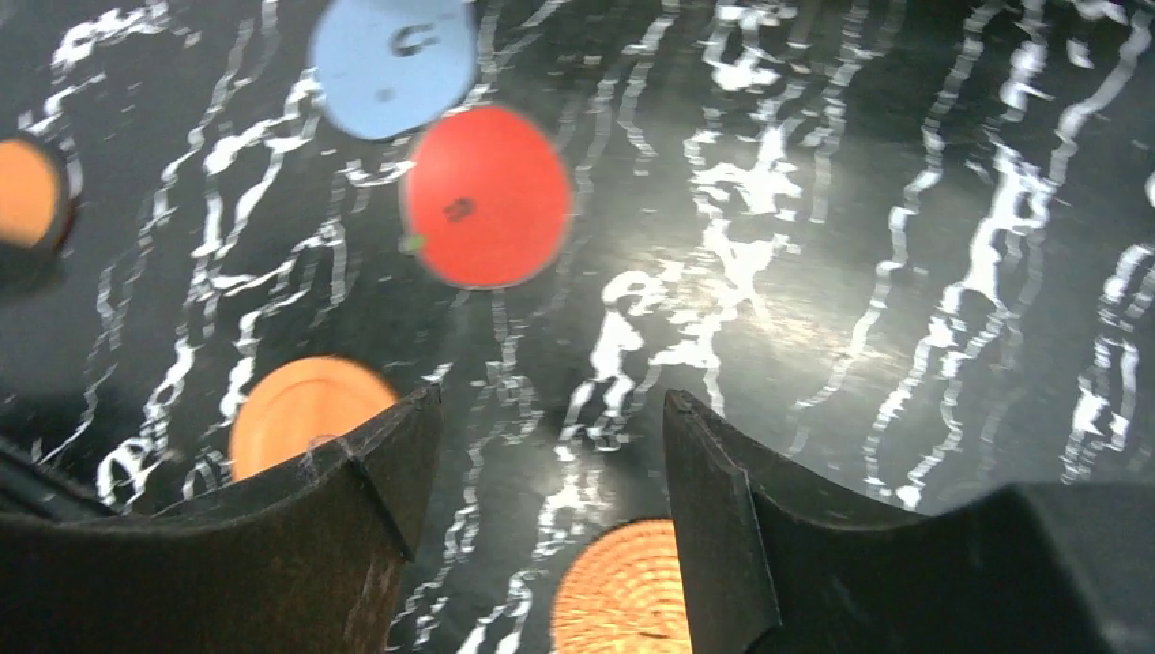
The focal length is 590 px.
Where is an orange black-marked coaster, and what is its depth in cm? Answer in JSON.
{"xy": [34, 173], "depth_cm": 30.7}
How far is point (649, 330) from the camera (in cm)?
26.6
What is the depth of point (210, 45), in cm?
30.0
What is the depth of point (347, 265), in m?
0.285
